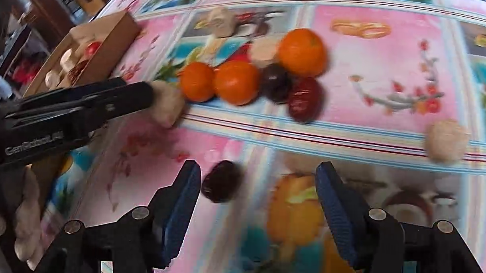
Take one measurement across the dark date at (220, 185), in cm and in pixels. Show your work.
Actual span ≈ 2.8 cm
Endpoints: (213, 203), (231, 160)
Apparent span = √((231 - 213)² + (203 - 160)²) = 47 px
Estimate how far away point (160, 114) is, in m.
0.18
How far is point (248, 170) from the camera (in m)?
0.15
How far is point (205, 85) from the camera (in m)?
0.18
